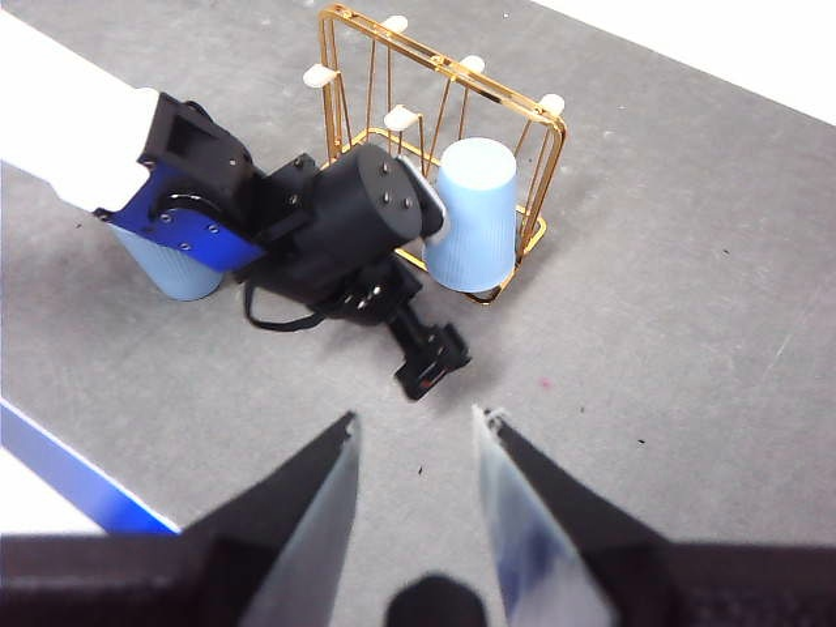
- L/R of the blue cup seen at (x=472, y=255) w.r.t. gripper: Right
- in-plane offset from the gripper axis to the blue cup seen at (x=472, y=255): Right: 36 millimeters and down: 54 millimeters
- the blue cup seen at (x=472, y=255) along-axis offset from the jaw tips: 335 millimeters
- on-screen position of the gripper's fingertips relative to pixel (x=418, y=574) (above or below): Above
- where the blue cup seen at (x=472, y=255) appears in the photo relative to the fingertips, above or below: Above
